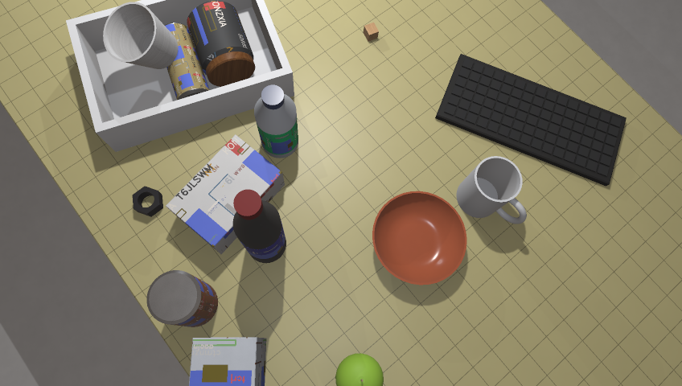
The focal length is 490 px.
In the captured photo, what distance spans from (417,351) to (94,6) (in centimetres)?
78.8

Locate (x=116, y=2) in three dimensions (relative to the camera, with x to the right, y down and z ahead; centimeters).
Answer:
(-39.4, -33.5, 85.7)

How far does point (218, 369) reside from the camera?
22.52 inches

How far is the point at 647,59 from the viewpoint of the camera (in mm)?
1922

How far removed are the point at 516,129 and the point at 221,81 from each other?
0.490 meters

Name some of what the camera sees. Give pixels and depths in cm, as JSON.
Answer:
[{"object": "can", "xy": [186, 64], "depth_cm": 76.7}, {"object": "block", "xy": [371, 31], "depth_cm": 84.5}, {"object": "mug", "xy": [495, 186], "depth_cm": 78.5}, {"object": "nut", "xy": [144, 194], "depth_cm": 74.6}]

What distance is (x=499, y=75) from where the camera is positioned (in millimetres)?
837

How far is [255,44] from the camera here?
844 mm

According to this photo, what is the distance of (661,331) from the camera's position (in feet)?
2.435

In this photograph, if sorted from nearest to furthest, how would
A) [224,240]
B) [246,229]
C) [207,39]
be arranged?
[246,229] → [224,240] → [207,39]

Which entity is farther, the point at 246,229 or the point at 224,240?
the point at 224,240

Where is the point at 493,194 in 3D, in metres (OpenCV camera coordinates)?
(0.245, 0.002, 0.787)

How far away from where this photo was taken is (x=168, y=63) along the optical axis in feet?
2.508

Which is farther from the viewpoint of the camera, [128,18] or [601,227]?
[601,227]

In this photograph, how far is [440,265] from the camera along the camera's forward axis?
0.738 m

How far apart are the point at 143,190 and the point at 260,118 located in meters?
0.221

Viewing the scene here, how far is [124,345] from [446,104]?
125.6 centimetres

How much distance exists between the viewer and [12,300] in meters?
1.530
